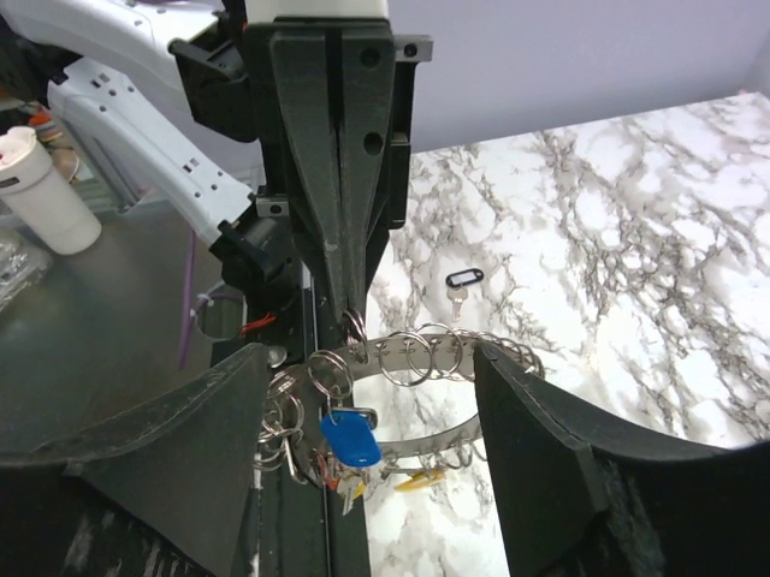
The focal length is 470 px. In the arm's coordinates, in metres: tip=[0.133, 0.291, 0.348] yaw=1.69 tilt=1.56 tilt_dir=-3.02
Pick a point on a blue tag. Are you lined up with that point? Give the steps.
Blue tag: at (349, 435)
Going straight down, the gripper lands at: (418, 558)
Offset right in the image: about -0.019 m
Offset up in the image: about 0.007 m
Image right, in the arm's axes = (cos(yaw), sin(yaw)) = (cos(1.69), sin(1.69)) = (-0.119, 0.993)
Image up, in the arm's axes = (-sin(yaw), cos(yaw)) = (-0.993, -0.119)
Move = offset right * image right + offset up * image up = -0.019 * (-0.119, 0.993) + 0.007 * (-0.993, -0.119) = (-0.005, -0.020) m
Goal = tip + move = (0.133, 0.291) + (-0.005, -0.020) = (0.128, 0.271) m
Distance to move = sqrt((-0.005)^2 + (-0.020)^2) = 0.021 m
Lined up (within 0.02 m)? 0.021 >= 0.02, so no
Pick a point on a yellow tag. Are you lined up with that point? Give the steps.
Yellow tag: at (424, 480)
Going straight down, the gripper lands at: (418, 558)
Offset right in the image: about 0.009 m
Offset up in the image: about 0.064 m
Image right, in the arm's axes = (cos(yaw), sin(yaw)) = (cos(1.69), sin(1.69)) = (-0.119, 0.993)
Image up, in the arm's axes = (-sin(yaw), cos(yaw)) = (-0.993, -0.119)
Move = offset right * image right + offset up * image up = 0.009 * (-0.119, 0.993) + 0.064 * (-0.993, -0.119) = (-0.065, 0.001) m
Goal = tip + move = (0.133, 0.291) + (-0.065, 0.001) = (0.068, 0.292) m
Distance to move = sqrt((-0.065)^2 + 0.001^2) = 0.065 m
Lined up (within 0.02 m)? 0.065 >= 0.02, so no
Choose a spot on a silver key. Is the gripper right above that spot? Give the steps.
Silver key: at (455, 295)
Going straight down, the gripper lands at: (418, 558)
Offset right in the image: about 0.059 m
Offset up in the image: about 0.285 m
Image right, in the arm's axes = (cos(yaw), sin(yaw)) = (cos(1.69), sin(1.69)) = (-0.119, 0.993)
Image up, in the arm's axes = (-sin(yaw), cos(yaw)) = (-0.993, -0.119)
Move = offset right * image right + offset up * image up = 0.059 * (-0.119, 0.993) + 0.285 * (-0.993, -0.119) = (-0.290, 0.025) m
Goal = tip + move = (0.133, 0.291) + (-0.290, 0.025) = (-0.157, 0.316) m
Distance to move = sqrt((-0.290)^2 + 0.025^2) = 0.291 m
Lined up (within 0.02 m)? 0.291 >= 0.02, so no
